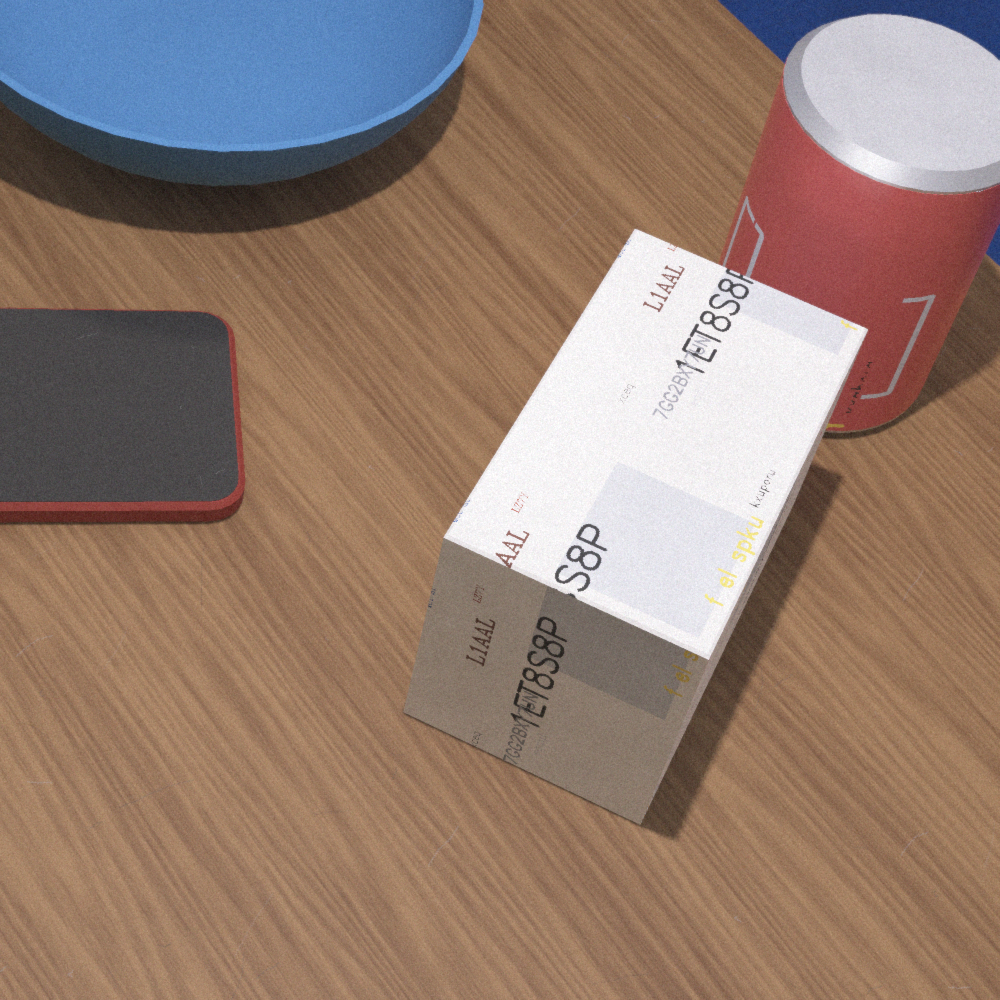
Q: Which one is farther, camera-wise: the point at column 13, row 768 or the point at column 568, row 137?
A: the point at column 568, row 137
Q: Of the two, the box at column 627, row 523 and the point at column 913, row 372, which is closest to the camera?
A: the box at column 627, row 523
Q: What's the z-distance of the point at column 842, row 174 from the camera (cm)? Round it. Spell it out.
A: fifty-nine centimetres
Q: How far does the can at column 876, row 194 lie from the point of view of this shot (cm)? Round it. Spell it out.
A: fifty-nine centimetres
Q: If I'm looking through this camera, how far away is the point at column 647, row 743 (cm)? Round it. Spell it out.
A: fifty-five centimetres
Q: How far off is the point at column 615, row 449 from whoever took this picture (cm)? Round it. Spell it out.
A: fifty-five centimetres
